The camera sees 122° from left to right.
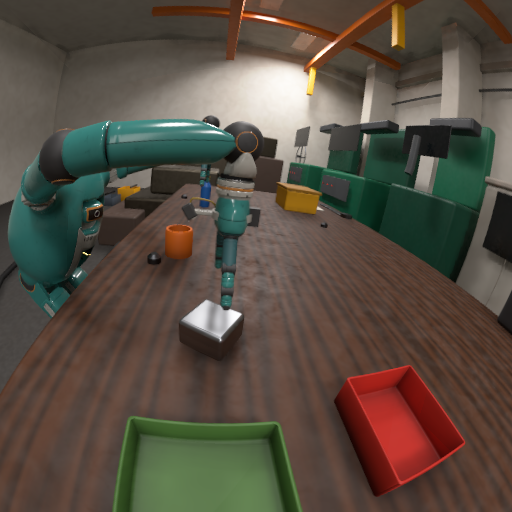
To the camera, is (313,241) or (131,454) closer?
(131,454)

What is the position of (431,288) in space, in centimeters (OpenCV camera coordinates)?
(71.3, 13.2, 79.2)

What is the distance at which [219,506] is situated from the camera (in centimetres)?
15.6

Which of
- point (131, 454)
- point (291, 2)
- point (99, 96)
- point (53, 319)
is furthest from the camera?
point (99, 96)

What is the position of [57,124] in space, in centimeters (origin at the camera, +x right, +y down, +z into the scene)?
(-675.1, -447.3, 533.0)

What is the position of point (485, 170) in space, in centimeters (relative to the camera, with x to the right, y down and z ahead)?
(287.3, -107.0, 189.6)

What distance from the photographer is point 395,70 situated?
14.795ft

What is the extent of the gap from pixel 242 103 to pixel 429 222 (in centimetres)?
628.7

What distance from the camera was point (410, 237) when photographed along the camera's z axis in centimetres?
252.5

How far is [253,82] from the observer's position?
5.994 m

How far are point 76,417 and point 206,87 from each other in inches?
308.31

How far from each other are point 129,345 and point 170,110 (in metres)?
7.606

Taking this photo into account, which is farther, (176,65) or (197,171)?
(176,65)

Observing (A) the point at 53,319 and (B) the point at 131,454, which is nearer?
(B) the point at 131,454

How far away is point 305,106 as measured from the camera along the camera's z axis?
6.482 m

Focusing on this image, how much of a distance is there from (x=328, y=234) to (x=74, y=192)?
3.873 ft

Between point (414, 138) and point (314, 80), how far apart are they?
5246mm

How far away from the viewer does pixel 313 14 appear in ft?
10.861

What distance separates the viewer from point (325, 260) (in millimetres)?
895

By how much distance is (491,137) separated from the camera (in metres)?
1.717

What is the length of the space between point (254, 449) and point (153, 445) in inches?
4.99

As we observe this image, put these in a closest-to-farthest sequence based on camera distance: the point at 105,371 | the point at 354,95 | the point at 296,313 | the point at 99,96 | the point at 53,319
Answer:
the point at 105,371, the point at 53,319, the point at 296,313, the point at 99,96, the point at 354,95

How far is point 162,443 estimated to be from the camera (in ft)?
0.718
